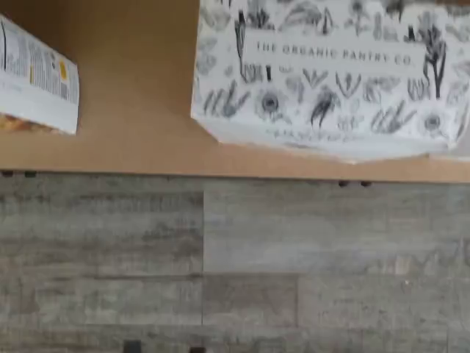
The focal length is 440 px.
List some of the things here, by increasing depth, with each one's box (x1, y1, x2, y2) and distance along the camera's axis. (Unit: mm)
white patterned box: [192, 0, 470, 161], 190 mm
white food package: [0, 14, 79, 134], 305 mm

